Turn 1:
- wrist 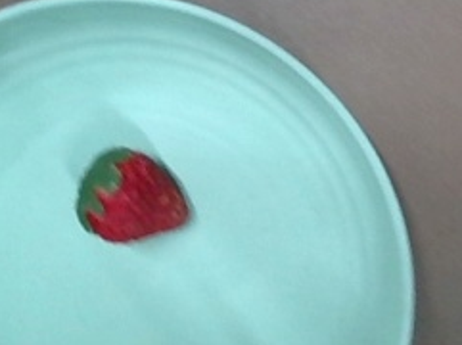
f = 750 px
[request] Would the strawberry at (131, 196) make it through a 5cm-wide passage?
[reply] yes
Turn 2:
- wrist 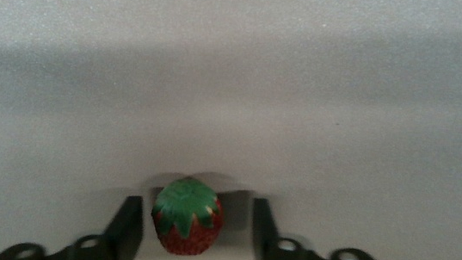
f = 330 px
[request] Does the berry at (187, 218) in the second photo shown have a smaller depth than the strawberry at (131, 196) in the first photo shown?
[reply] yes
